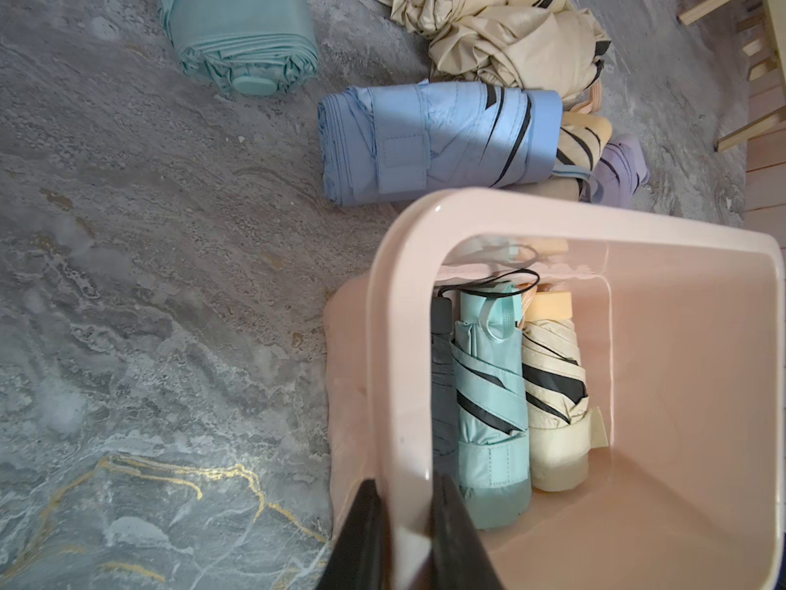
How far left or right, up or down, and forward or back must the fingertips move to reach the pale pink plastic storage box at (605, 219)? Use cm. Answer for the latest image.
6.8 right, then 6.1 up, then 5.0 forward
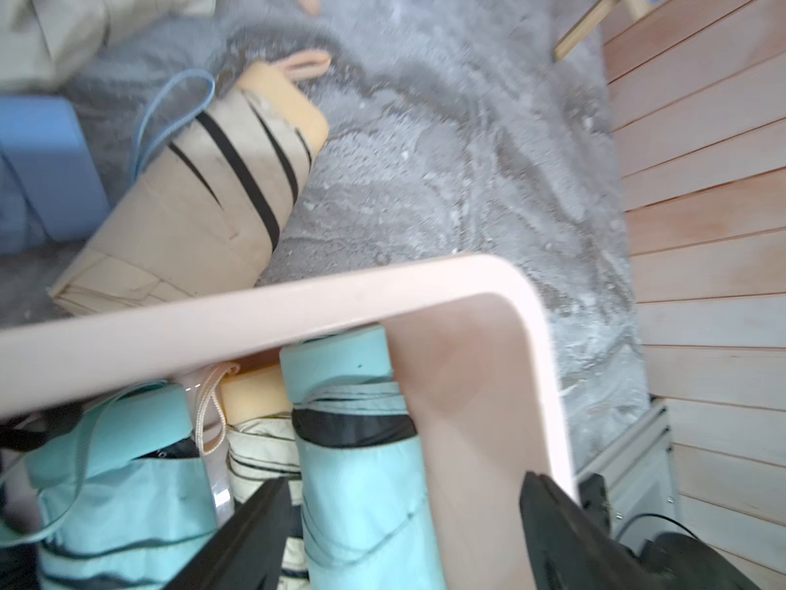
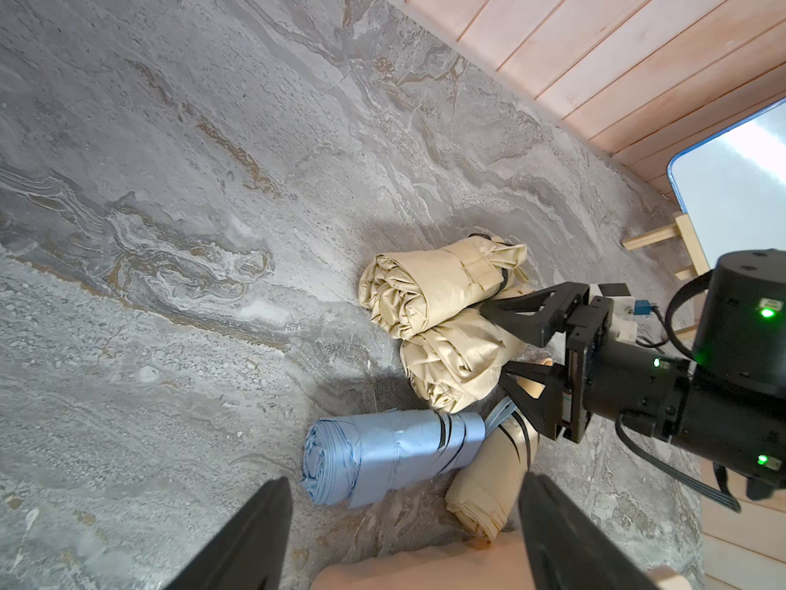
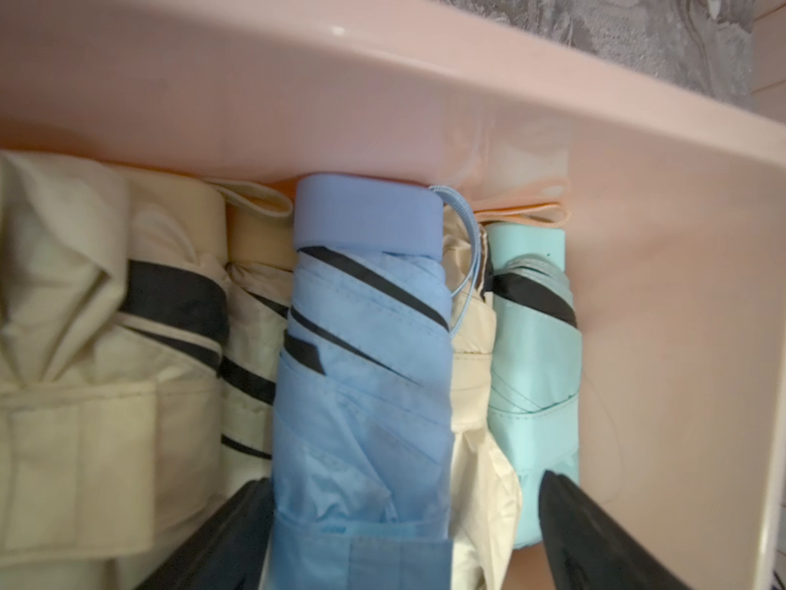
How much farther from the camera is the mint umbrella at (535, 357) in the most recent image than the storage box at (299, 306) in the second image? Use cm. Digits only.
7.8
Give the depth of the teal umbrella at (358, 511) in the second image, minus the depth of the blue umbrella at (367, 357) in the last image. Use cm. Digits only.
4.5
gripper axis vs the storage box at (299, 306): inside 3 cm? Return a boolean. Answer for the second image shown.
False
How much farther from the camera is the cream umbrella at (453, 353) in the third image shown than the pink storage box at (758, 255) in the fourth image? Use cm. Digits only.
14.6
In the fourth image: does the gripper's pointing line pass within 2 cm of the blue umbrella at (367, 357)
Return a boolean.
False
